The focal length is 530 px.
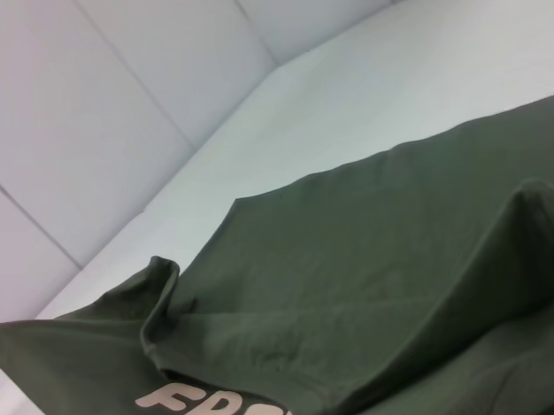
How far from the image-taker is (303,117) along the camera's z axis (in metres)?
0.918

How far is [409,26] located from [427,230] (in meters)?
0.651

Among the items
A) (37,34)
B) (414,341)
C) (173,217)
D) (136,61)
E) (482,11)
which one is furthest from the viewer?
(136,61)

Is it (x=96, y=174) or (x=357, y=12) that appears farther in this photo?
(x=357, y=12)

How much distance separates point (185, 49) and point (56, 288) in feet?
2.062

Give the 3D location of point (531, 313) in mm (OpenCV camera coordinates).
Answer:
(145, 61, 307)

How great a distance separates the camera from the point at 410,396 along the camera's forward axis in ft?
0.991

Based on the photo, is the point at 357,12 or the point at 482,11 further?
the point at 357,12

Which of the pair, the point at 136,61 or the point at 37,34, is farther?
the point at 136,61

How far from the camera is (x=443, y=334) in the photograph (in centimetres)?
31.5

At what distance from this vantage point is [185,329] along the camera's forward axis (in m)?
0.522

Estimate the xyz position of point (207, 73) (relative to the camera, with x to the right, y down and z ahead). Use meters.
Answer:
(-0.170, -0.327, 1.321)

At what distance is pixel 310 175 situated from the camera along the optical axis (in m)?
0.670

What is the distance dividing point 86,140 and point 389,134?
688 mm

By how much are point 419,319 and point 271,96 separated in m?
0.944

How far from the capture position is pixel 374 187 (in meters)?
0.528

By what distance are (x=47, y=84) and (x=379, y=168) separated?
29.72 inches

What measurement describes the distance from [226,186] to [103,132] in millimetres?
387

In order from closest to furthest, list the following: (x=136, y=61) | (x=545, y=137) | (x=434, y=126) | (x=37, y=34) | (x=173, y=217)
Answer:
(x=545, y=137), (x=434, y=126), (x=173, y=217), (x=37, y=34), (x=136, y=61)

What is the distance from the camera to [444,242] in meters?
0.385

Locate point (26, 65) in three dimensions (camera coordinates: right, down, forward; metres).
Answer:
(-0.468, -0.264, 1.018)

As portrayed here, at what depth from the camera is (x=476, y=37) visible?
0.707 meters

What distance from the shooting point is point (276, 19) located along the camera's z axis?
4.456 feet
